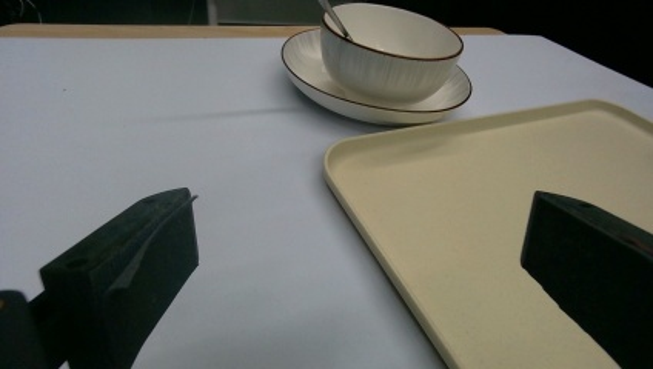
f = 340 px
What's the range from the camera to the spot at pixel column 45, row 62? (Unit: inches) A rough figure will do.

11

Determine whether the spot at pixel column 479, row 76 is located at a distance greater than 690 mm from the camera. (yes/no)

no

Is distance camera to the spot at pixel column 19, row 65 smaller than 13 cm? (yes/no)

no

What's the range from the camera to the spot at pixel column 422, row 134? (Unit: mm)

277

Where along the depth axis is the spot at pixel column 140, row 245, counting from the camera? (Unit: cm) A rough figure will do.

6

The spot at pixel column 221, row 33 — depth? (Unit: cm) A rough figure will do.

45

